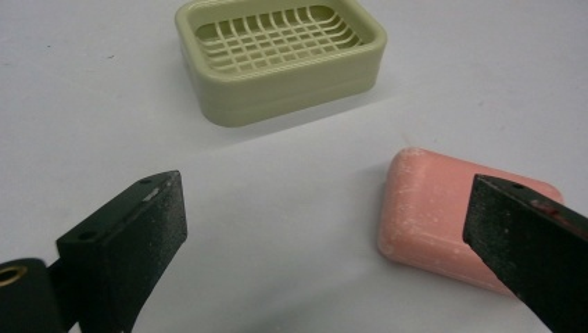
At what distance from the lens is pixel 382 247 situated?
0.132 meters

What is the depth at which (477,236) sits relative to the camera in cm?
8.7

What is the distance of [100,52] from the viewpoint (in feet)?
0.685

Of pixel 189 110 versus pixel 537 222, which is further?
pixel 189 110

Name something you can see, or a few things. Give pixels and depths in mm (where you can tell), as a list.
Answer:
- pink soap bar (445,211): 127 mm
- pale green soap dish (282,57)

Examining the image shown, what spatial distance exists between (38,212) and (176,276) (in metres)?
0.077

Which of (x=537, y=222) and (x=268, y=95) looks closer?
(x=537, y=222)

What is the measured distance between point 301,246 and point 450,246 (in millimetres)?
63

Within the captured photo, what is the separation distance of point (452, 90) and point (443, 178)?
0.351 feet

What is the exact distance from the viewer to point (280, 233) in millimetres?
146

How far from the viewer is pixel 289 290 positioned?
0.431 feet

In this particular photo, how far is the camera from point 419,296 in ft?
0.439

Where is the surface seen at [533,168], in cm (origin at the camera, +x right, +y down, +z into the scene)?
(14.3, 0.1, 17.9)

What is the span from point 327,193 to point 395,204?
1.54 inches

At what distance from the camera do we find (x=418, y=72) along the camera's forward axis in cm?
22.1

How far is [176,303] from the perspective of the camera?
12.6 cm

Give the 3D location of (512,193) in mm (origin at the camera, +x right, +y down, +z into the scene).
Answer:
(55, 7, 76)

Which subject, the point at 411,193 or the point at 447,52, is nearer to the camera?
the point at 411,193
